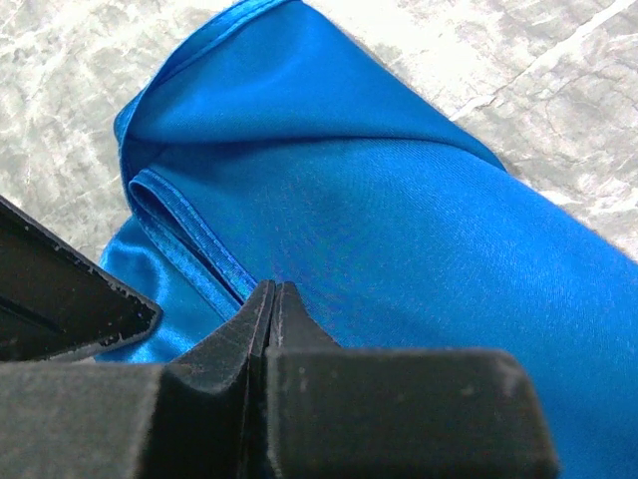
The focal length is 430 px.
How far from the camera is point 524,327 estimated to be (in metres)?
0.130

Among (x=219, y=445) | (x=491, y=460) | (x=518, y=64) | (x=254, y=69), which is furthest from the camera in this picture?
(x=254, y=69)

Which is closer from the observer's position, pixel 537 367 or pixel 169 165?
pixel 537 367

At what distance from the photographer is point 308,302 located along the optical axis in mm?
153

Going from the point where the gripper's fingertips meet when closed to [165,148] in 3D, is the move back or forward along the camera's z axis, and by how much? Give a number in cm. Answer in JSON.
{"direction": "forward", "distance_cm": 3.2}

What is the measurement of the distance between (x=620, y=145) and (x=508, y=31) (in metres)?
0.054

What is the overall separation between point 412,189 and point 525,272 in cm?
4.3

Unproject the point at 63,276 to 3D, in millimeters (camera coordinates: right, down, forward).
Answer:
(-81, 12, 133)

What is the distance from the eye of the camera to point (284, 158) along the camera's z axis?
164 mm

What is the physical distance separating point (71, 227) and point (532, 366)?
0.194 metres

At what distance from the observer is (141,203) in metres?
0.176

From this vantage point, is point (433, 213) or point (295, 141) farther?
point (295, 141)

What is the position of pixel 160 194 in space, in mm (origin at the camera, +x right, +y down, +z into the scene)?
(-65, -19, 175)

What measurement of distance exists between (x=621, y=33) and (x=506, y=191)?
0.209 ft

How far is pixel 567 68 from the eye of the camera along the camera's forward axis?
5.73 inches

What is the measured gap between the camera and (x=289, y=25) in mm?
175

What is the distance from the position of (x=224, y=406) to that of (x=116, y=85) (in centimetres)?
20.4

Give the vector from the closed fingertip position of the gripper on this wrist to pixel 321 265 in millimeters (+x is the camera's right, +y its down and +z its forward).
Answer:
(15, -9, 5)

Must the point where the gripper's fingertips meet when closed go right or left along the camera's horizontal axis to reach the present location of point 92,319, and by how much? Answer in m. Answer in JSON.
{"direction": "left", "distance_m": 0.061}

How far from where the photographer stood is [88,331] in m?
0.138

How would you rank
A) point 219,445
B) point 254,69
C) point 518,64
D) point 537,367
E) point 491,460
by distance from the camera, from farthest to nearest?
1. point 254,69
2. point 518,64
3. point 537,367
4. point 219,445
5. point 491,460

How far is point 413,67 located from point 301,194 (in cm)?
6.2

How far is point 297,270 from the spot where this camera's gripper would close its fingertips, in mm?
12

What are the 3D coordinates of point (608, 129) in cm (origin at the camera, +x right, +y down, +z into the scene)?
(9.0, -3.4, 13.9)

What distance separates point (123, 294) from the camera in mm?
147

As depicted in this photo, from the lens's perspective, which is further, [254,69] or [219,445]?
[254,69]

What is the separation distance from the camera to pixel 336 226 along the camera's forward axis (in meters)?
0.154
